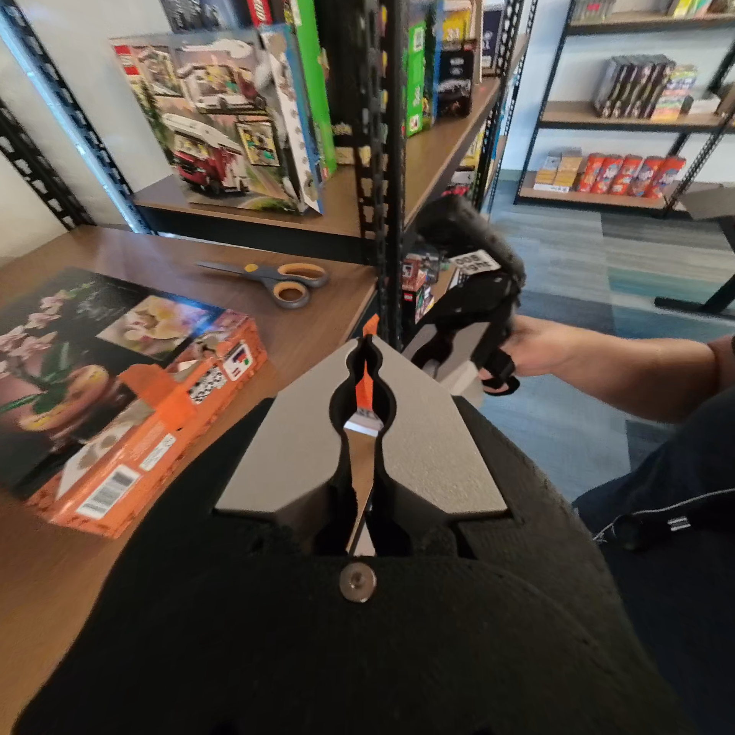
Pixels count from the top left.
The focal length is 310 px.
How far does the camera sit from the spot at [196, 244]? Roughly is fine. -> I'd estimate 50 cm.
Which would the camera see as farther away: the spot at [704, 138] or the spot at [485, 71]? -> The spot at [704, 138] is further away.
What's the spatial distance between the spot at [643, 188] and the spot at [309, 378]? Roughly is fine. -> Just about 394 cm.
Depth to the spot at [309, 378], please. Roughly is fine. -> Close to 10 cm.
Say which is more distant from the camera: the spot at [643, 188] or the spot at [265, 284]. -> The spot at [643, 188], it's more distant.
Tell me how far it is between the spot at [265, 284] and the spot at [653, 592]. Roughly is fine. -> Close to 47 cm.
